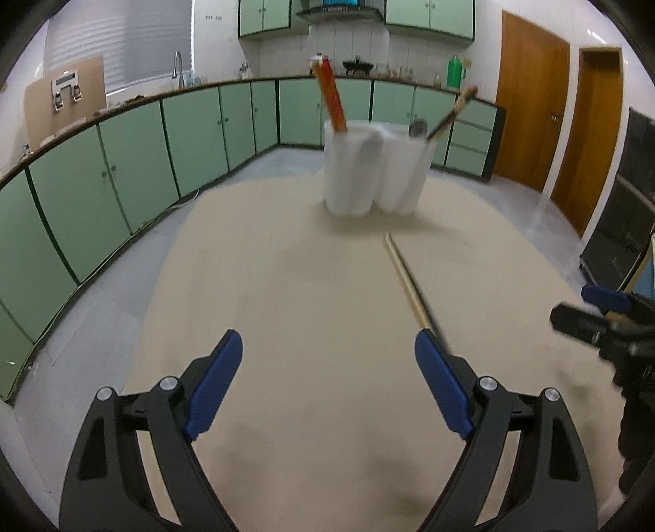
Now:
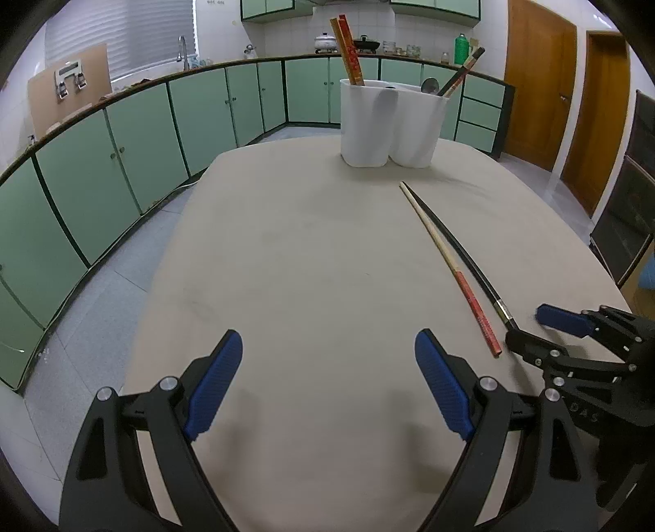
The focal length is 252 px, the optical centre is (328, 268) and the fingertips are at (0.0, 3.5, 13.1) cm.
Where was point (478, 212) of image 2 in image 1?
[462, 263]
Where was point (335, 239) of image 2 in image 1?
[314, 305]
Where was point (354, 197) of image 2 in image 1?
[335, 254]
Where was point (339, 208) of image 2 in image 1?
[320, 267]
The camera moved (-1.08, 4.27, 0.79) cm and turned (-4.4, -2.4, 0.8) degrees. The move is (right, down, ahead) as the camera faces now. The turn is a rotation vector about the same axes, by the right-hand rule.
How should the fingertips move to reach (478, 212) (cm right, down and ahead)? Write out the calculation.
Match in image 1: (462, 263)
Lens distortion: too large to triangulate
Depth ≈ 26.7 cm
Right of the camera ≈ 18.6 cm
Down from the camera ≈ -7.0 cm
From the fingertips = (right, down, depth) - fingertips = (18.6, -7.0, 26.7) - (0.0, 3.5, 13.1) = (18.6, -10.5, 13.6) cm
Between the fingers? no
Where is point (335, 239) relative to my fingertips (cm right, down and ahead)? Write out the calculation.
Match in image 1: (314, 305)
Lens distortion: small
With the camera's turn undone = (314, 305) rotated by (4.4, 2.4, -0.8) degrees = (325, 285)
Disparity in y = 285 - 239 = 46 px
Pixels from centre = 285 - 268 = 17 px
Depth = (focal length * move down - pixels from centre * move ahead) / disparity = (252 * 4.27 - 17 * 0.79) / 46 = (1076.04 - 13.43) / 46 = 1062.61 / 46 = 23.1 cm
Right of the camera = (x - centre x) * depth / focal length = (335 - 328) * 23.1 / 252 = 0.6 cm
Down from the camera = (y - centre y) * depth / focal length = (239 - 268) * 23.1 / 252 = -2.7 cm
From the fingertips = (right, down, depth) - fingertips = (0.6, -2.7, 23.1) - (0.0, 3.5, 13.1) = (0.6, -6.2, 10.0) cm
Between the fingers? no
